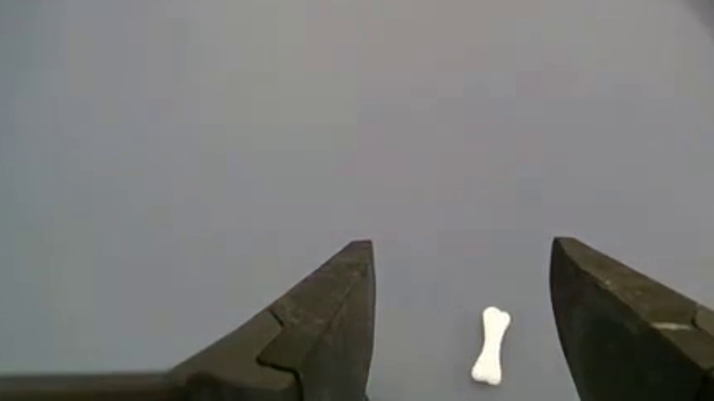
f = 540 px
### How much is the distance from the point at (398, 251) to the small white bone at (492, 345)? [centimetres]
4.8 cm.

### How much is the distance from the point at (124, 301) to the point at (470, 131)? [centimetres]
15.0 cm.

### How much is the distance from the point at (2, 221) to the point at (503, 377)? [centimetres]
18.8 cm.

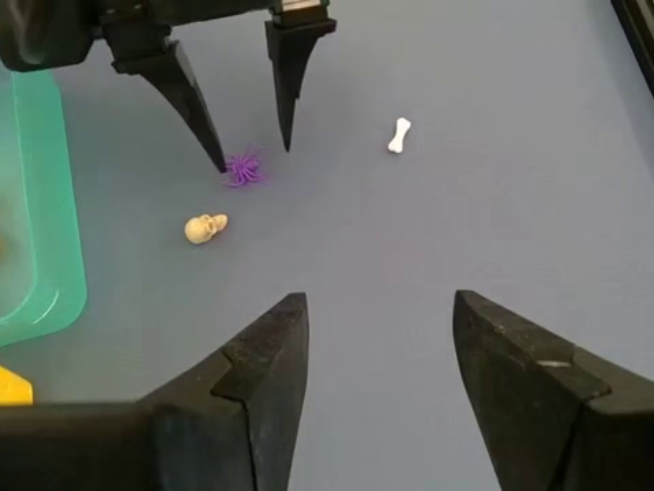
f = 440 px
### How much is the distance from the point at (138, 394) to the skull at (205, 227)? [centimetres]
9.8 cm.

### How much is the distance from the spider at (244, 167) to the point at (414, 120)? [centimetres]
12.1 cm.

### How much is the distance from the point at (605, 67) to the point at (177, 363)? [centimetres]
36.7 cm.

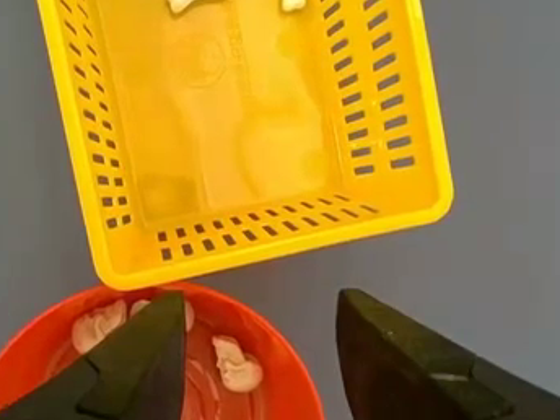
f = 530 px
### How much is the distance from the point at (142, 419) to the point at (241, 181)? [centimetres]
15.4 cm.

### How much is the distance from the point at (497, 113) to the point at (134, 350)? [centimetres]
21.0 cm.

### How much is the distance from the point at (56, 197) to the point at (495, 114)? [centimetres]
18.7 cm.

